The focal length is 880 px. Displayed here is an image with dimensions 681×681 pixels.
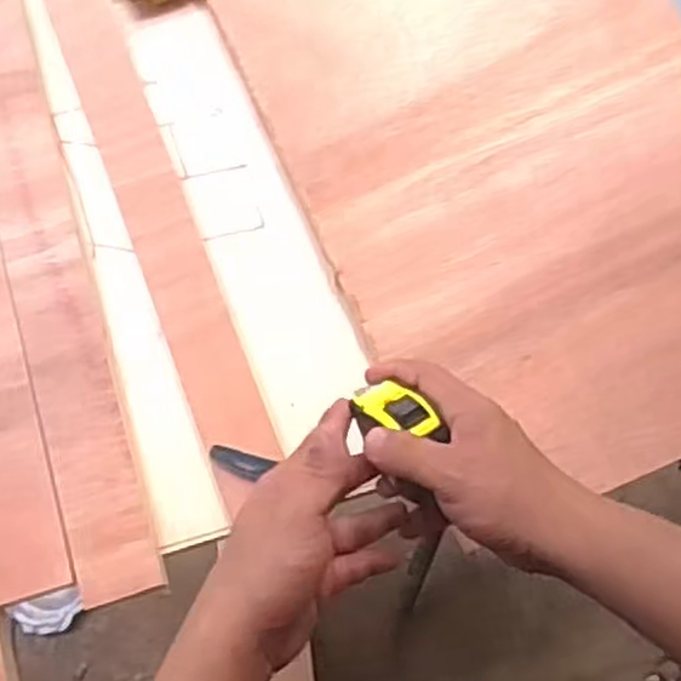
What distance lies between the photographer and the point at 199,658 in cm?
39.7

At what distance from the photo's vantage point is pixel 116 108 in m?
0.708

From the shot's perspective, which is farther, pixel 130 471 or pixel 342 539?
pixel 130 471

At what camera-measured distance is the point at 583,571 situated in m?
0.425

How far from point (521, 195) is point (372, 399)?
0.233 m

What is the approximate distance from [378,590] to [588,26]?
0.934m

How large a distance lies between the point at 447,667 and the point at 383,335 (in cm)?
96.1

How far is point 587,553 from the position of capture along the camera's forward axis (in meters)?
0.424

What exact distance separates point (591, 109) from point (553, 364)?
0.684 feet

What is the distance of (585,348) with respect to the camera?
611 millimetres

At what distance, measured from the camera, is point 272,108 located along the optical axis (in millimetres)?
688

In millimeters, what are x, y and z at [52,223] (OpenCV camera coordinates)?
(-215, -87, 664)

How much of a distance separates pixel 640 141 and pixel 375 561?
0.383 m

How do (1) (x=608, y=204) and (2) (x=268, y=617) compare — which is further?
(1) (x=608, y=204)

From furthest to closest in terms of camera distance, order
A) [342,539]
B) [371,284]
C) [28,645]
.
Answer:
[28,645], [371,284], [342,539]

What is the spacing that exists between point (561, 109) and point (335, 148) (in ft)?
0.578

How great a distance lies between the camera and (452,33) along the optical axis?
70.1 cm

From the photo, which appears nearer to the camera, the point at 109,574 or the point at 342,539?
the point at 342,539

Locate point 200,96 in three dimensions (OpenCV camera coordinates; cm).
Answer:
(-11.3, -19.6, 72.1)

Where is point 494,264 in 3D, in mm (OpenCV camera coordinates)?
(111, -54, 636)

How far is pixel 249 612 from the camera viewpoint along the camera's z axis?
0.402 meters

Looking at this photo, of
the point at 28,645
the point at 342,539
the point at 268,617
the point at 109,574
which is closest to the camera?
the point at 268,617

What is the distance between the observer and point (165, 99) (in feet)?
2.366
